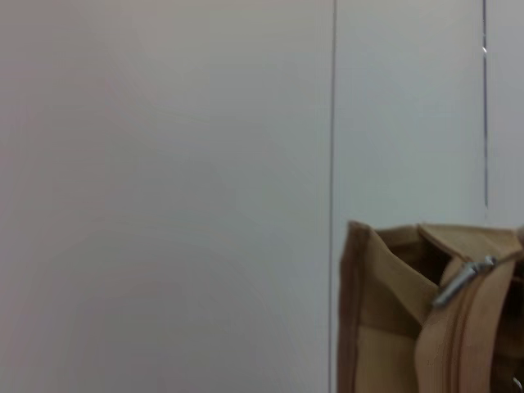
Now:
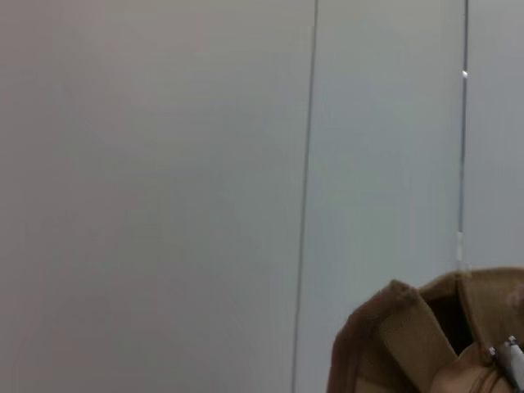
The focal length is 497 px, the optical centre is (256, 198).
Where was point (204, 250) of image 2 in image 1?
[242, 236]
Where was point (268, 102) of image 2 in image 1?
[295, 96]
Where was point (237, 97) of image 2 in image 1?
[267, 93]
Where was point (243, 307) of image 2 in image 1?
[280, 288]
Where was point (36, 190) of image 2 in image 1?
[95, 188]
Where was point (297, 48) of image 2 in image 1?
[321, 43]
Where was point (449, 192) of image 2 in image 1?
[473, 173]
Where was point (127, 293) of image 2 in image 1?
[176, 277]
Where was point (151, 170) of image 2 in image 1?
[192, 166]
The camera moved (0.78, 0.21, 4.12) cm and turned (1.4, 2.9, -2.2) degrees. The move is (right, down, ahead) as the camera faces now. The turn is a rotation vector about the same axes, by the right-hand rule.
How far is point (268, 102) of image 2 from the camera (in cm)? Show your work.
Same point in image 1: (295, 96)
Lens distortion: small
Corrected for the turn = (295, 96) rotated by (-1.4, -2.9, 2.2) degrees = (273, 110)
Shift in y = 110 - 102 = 8 px, too small to triangulate
Depth ~ 55.5 cm
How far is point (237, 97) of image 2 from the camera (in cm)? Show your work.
Same point in image 1: (267, 93)
Lens distortion: small
Corrected for the turn = (267, 93) rotated by (-1.4, -2.9, 2.2) degrees = (246, 106)
Shift in x = 246 - 237 = 9 px, too small to triangulate
Depth ~ 52.5 cm
